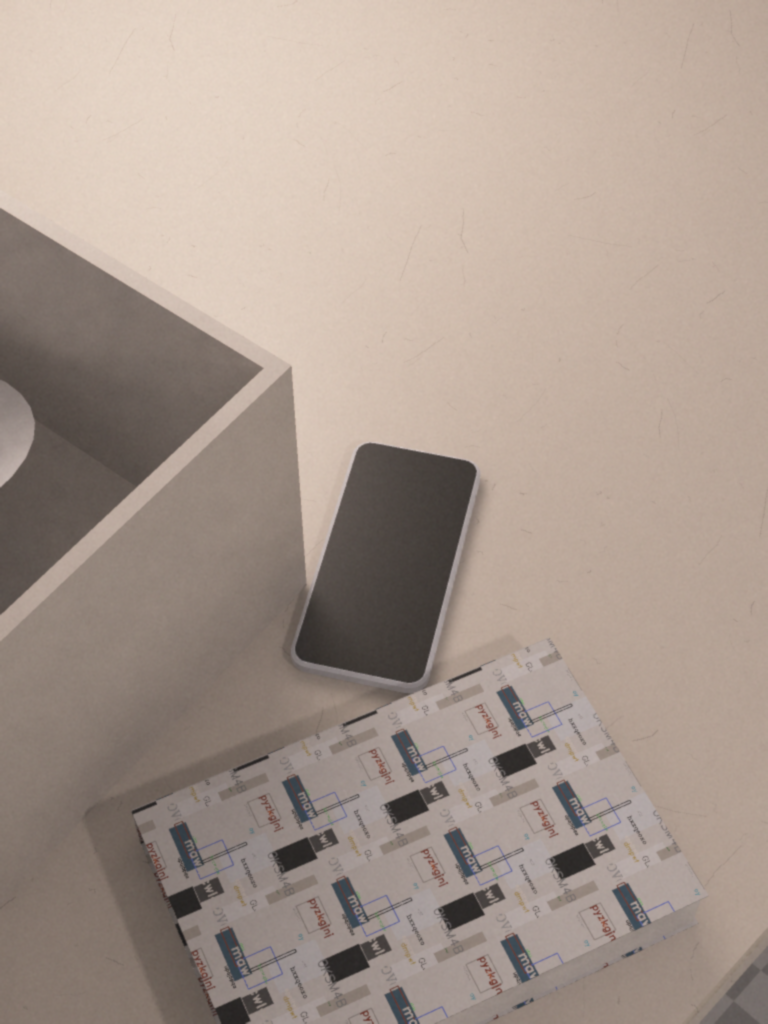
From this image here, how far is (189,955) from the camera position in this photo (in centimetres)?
75.9

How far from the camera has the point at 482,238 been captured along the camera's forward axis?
1.016 meters

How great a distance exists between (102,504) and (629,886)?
33.9cm

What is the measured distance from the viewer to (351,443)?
927 mm

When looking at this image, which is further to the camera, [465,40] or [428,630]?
[465,40]

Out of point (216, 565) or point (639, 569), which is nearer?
point (216, 565)

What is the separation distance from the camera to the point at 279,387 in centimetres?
73.7

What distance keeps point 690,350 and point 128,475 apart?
0.319 meters

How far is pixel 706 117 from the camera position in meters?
1.077

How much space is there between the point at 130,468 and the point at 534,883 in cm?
30.7

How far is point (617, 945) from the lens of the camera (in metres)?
0.745

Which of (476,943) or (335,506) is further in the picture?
(335,506)

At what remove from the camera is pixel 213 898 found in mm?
742

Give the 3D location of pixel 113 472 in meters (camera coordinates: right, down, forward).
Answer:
(-0.143, -0.021, 0.912)

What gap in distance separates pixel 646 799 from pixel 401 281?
36.2cm

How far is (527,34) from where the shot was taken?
44.25 inches

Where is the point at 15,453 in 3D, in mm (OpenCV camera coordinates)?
(-169, -27, 795)
